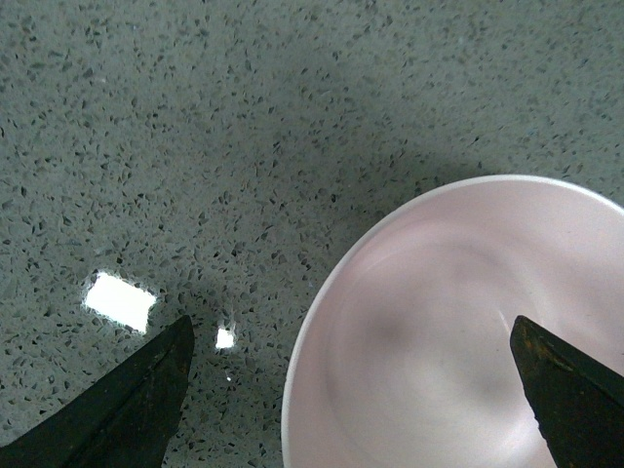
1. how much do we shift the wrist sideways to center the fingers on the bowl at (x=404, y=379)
That's 0.9 inches right.
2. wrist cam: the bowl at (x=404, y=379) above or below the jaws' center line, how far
Shift 1.5 inches down to line up.
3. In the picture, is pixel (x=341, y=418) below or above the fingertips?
Pixel (x=341, y=418) appears below the fingertips in the picture.
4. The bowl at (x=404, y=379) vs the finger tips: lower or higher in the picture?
In the picture, the bowl at (x=404, y=379) appears lower than the finger tips.
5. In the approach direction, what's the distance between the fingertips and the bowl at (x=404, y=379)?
Estimated 0.6 inches.
